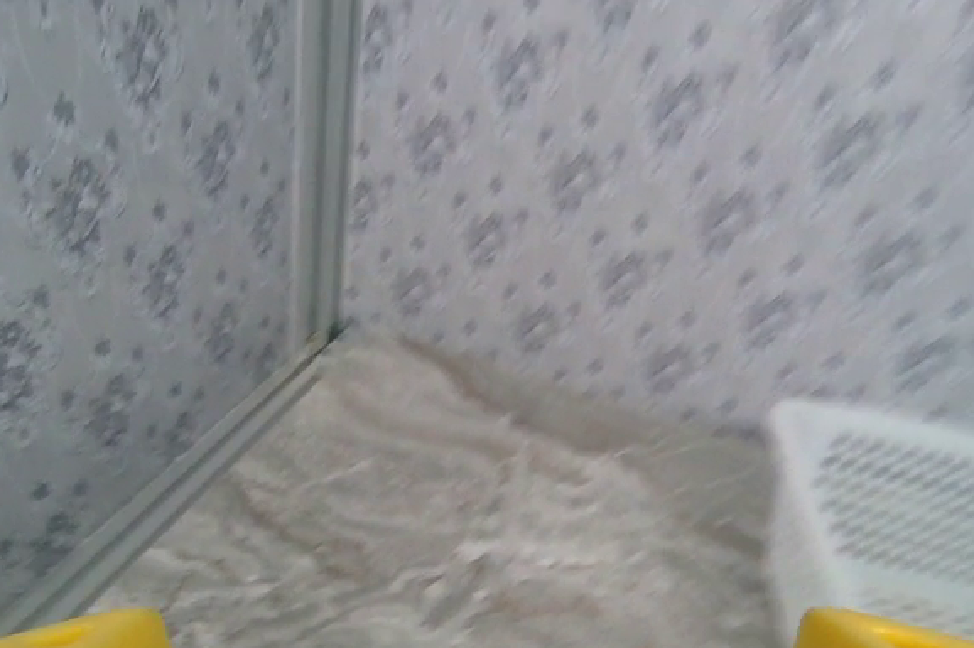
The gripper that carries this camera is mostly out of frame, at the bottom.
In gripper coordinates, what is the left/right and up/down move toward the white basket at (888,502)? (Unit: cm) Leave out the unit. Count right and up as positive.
[25.9, -16.6]

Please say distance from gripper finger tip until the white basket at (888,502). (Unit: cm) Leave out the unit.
41.6

